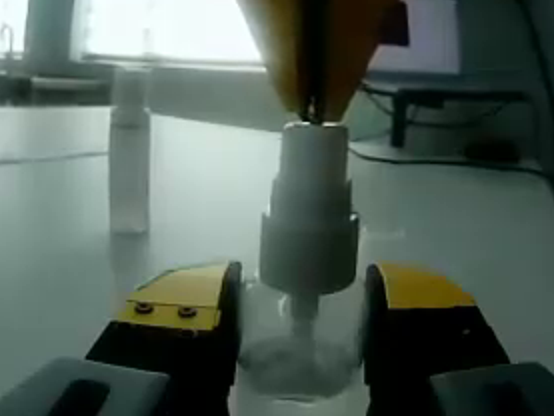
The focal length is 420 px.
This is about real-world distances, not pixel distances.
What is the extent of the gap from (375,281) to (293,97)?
0.167 feet

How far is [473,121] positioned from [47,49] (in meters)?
2.22

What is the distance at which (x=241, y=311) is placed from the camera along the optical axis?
0.342ft

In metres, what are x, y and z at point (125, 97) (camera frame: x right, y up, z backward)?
(-0.106, 0.072, -0.275)

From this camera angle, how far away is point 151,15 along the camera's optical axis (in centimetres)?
164.3

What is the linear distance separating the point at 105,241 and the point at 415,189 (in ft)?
1.15

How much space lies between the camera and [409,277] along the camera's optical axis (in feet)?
0.34

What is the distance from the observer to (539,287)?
0.23m

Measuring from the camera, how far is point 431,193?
47.4cm

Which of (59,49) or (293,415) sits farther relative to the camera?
(59,49)

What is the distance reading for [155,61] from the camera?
1665 millimetres

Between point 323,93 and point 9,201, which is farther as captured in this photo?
point 9,201

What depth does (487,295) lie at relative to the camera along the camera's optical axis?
0.767ft

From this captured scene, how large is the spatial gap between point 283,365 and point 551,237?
0.32 m

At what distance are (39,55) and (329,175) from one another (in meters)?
2.59

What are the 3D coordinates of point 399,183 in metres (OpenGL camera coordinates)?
(0.151, 0.027, -0.520)

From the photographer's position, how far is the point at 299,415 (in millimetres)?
147

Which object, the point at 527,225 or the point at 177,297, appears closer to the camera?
the point at 177,297

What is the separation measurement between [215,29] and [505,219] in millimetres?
1390

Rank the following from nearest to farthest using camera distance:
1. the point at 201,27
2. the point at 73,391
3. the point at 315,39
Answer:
the point at 73,391
the point at 315,39
the point at 201,27

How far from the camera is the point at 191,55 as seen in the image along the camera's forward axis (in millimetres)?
1575

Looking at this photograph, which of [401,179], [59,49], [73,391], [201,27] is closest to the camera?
[73,391]

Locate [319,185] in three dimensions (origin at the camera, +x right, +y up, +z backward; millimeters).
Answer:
(9, 5, -88)
